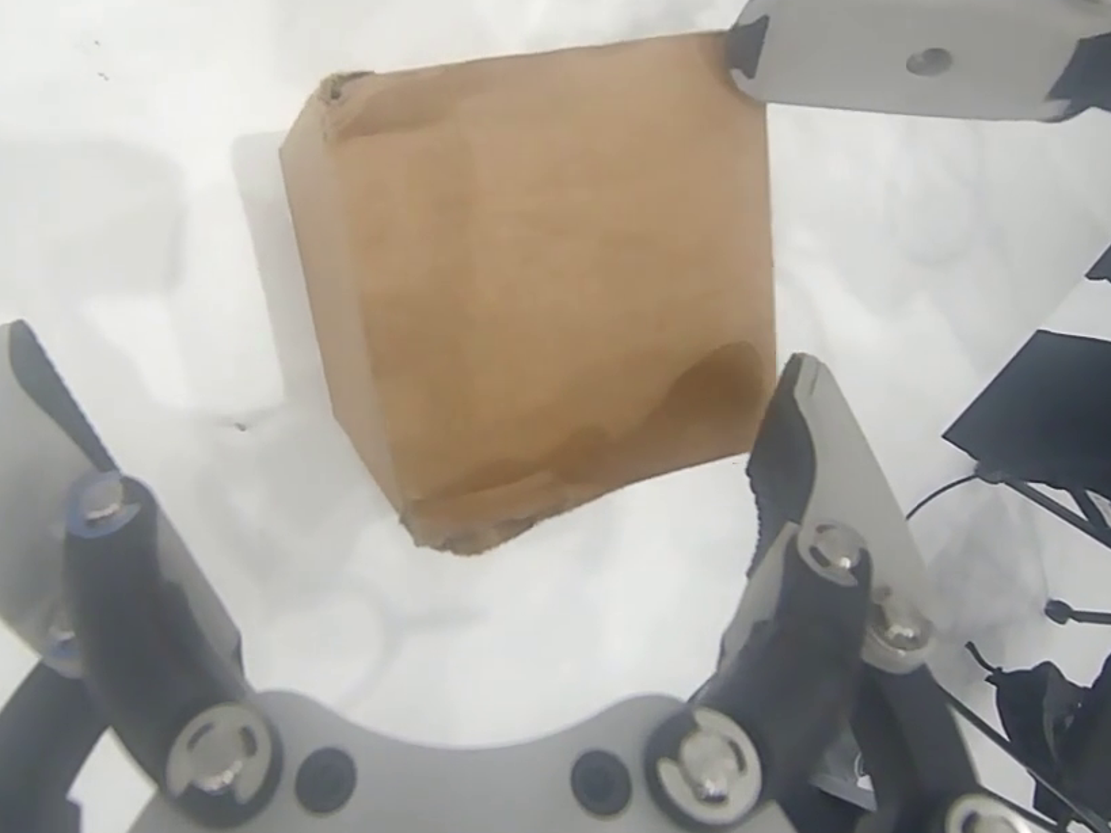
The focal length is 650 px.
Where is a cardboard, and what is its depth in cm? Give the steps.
Pixel: (539, 244)
Edge pixels: (513, 56), (567, 509)
Apparent size = sqrt((567 - 513)^2 + (509 - 56)^2) = 456 px
Physical size ≈ 7.5 cm
Depth = focal length * physical size / apparent size = 650 * 7.5 / 456 = 10.7 cm
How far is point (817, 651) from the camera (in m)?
0.07
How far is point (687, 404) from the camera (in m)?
0.12
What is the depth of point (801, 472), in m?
0.10
